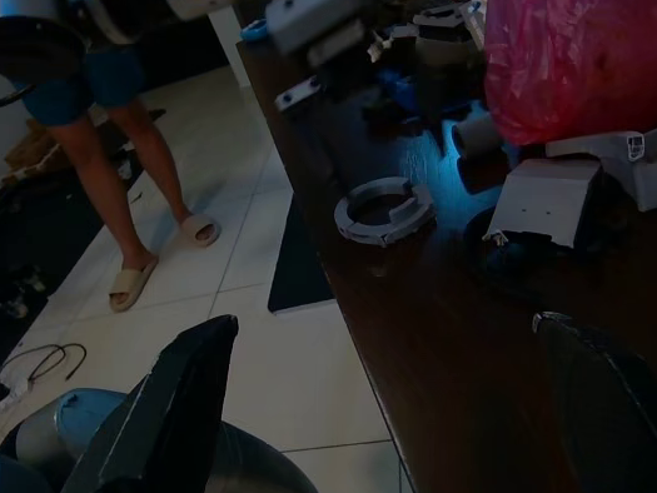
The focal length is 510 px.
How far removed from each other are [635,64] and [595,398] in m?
0.291

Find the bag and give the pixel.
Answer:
(583, 50)

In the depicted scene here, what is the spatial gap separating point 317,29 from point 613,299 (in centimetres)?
20.7

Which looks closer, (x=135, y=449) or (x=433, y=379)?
(x=135, y=449)

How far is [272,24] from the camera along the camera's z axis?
267 millimetres

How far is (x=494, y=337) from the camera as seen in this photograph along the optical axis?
256mm

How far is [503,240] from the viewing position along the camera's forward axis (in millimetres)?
296

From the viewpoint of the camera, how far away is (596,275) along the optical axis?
26.1cm

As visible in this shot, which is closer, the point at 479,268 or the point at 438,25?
the point at 479,268

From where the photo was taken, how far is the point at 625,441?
0.239 feet

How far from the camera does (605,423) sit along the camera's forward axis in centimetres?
7.9

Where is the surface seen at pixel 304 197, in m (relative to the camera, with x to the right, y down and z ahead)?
(-0.021, -0.044, 0.451)

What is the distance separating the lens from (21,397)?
5.171ft

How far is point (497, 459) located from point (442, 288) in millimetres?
112

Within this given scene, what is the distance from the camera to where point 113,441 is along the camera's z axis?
0.071 meters

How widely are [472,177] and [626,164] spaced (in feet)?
0.372

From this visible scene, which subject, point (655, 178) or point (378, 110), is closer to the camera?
point (655, 178)

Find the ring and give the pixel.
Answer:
(353, 217)

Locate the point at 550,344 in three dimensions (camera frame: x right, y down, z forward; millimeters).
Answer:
(46, 20, 102)
